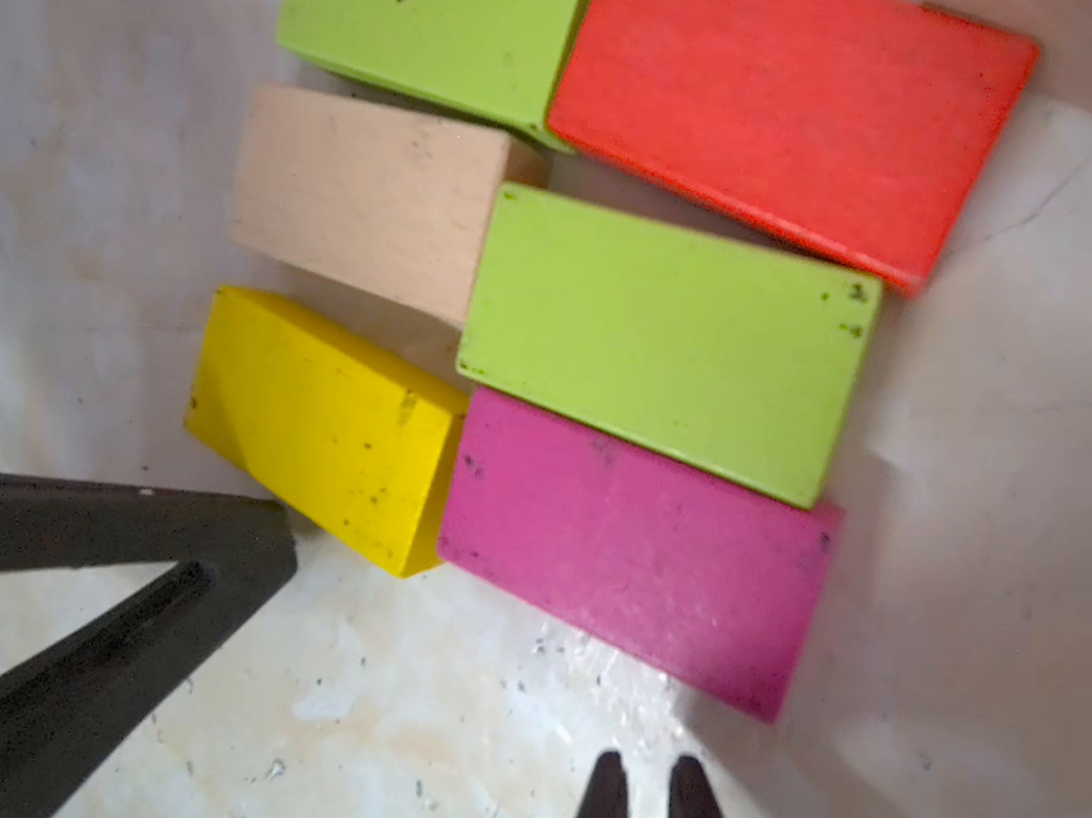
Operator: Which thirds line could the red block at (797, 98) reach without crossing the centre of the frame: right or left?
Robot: Right.
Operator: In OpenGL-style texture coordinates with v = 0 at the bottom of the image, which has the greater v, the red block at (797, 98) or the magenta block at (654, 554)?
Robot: The red block.
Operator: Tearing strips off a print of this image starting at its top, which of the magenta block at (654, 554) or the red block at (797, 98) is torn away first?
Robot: The red block.
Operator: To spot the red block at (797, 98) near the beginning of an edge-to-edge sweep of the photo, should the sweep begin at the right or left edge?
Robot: Right.
